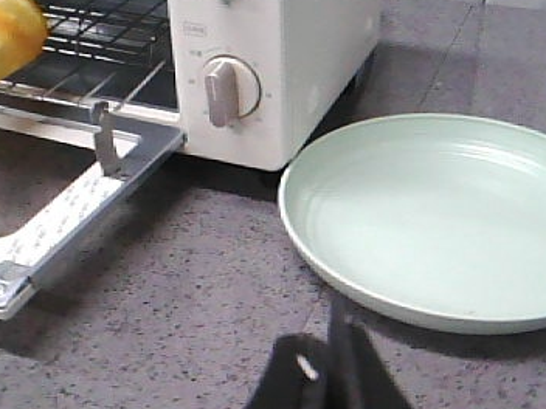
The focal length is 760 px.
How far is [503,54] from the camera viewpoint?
64.5 cm

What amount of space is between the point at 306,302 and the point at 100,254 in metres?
0.118

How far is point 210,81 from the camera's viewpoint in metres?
0.401

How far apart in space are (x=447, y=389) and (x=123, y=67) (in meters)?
0.369

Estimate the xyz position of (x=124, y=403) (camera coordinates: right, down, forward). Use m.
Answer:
(-0.064, 0.086, 0.338)

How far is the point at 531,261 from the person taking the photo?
40.7cm

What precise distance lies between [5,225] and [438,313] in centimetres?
25.2

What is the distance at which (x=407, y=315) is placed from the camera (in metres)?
0.352

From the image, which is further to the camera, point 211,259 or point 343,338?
point 211,259

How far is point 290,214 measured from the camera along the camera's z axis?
1.369ft

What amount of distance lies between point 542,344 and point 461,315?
0.052m

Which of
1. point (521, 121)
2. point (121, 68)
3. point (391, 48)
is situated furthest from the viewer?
point (391, 48)

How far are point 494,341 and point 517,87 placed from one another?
292 millimetres

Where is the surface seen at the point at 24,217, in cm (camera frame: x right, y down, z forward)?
(-14.3, 0.7, 45.1)

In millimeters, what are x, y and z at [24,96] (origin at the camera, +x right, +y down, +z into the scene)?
(-157, -68, 491)

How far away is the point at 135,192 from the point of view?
1.552 feet

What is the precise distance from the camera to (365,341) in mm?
109

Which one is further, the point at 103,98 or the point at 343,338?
the point at 103,98

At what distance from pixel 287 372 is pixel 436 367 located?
269mm

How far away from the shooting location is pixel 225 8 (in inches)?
15.55

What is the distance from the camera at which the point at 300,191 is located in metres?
0.442

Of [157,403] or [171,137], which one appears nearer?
[157,403]

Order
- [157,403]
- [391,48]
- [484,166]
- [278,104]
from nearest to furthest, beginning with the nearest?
[157,403]
[278,104]
[484,166]
[391,48]
